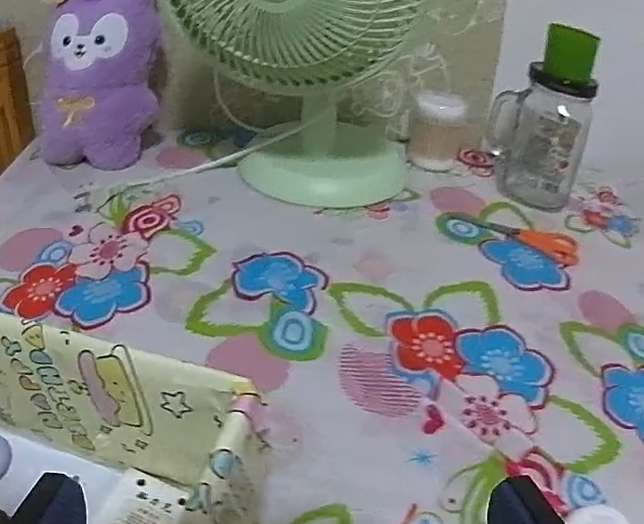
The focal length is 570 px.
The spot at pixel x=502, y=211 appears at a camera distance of 55.0cm.
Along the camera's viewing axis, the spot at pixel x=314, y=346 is 37.2cm out.
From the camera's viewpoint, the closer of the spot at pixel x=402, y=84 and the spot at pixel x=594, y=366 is the spot at pixel x=594, y=366.
